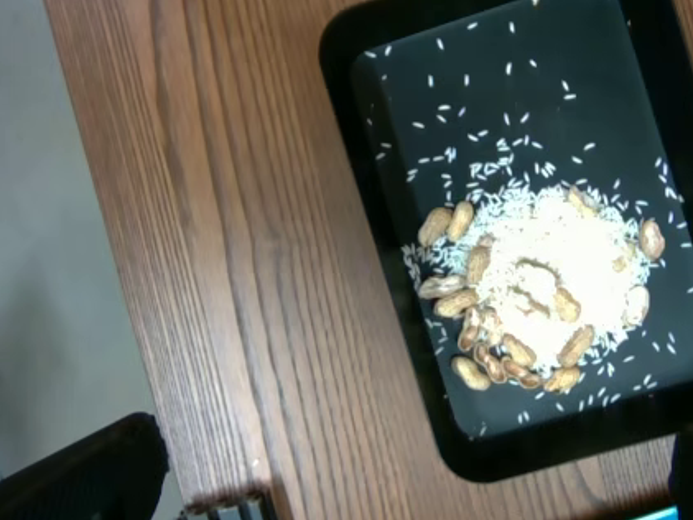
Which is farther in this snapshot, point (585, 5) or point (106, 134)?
point (106, 134)

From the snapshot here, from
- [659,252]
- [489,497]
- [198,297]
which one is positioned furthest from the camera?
[198,297]

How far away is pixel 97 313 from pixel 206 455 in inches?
40.08

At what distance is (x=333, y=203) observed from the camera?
0.336m

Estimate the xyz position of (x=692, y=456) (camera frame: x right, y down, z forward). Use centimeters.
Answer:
(5.8, 3.3, 8.3)

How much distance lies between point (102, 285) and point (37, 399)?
0.310 metres

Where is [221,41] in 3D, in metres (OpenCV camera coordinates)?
(-0.077, -0.137, 0.346)

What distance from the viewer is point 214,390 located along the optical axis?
0.357m

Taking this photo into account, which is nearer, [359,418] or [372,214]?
[372,214]

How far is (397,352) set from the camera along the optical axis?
332mm

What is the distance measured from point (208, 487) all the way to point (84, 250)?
1045 mm

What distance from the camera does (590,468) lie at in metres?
0.310

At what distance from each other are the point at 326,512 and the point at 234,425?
81 millimetres

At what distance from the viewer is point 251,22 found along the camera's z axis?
34.1cm

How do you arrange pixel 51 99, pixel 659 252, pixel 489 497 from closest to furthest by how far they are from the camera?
1. pixel 659 252
2. pixel 489 497
3. pixel 51 99

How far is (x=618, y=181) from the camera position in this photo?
0.296 metres

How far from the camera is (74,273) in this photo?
1.280 meters

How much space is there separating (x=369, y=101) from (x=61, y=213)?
1.149 m

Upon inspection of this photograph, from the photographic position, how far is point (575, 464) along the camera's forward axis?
0.312 meters

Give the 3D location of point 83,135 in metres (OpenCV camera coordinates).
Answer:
(-0.168, -0.081, 0.369)

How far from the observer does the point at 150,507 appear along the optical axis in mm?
97

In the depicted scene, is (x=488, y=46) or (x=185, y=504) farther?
(x=185, y=504)

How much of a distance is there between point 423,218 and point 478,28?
0.388 feet
